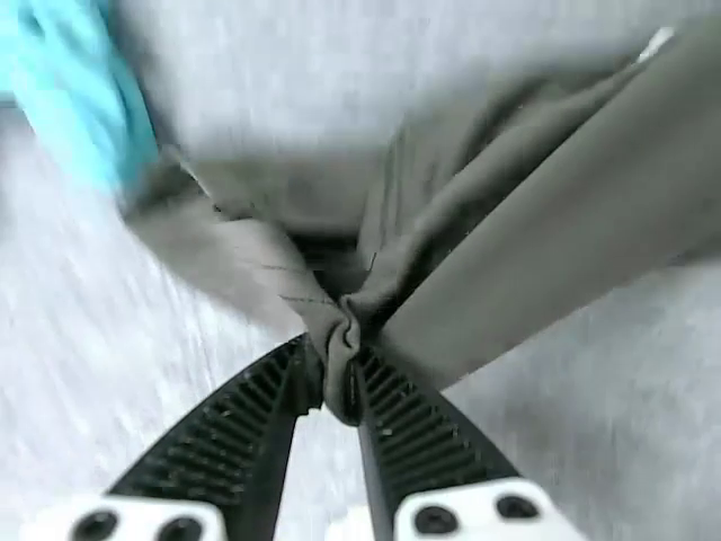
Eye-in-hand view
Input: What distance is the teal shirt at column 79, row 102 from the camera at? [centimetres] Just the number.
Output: 20.8
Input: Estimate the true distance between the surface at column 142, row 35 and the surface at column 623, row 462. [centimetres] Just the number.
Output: 31.0
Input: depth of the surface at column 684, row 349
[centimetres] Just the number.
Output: 24.7
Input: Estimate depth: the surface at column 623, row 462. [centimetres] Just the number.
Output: 25.6
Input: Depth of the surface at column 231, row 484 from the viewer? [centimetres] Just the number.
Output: 8.3
